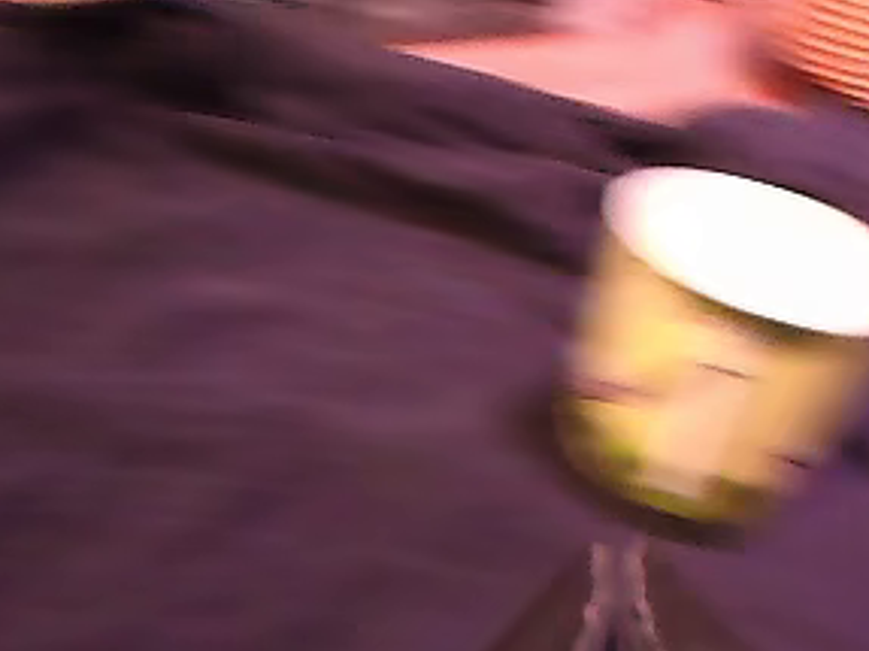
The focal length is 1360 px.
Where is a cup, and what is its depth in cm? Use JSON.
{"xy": [749, 307], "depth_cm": 36.6}
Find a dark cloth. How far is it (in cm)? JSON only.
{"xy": [77, 464], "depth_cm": 36.0}
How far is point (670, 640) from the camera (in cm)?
10.7
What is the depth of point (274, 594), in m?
0.337
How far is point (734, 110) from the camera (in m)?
0.586
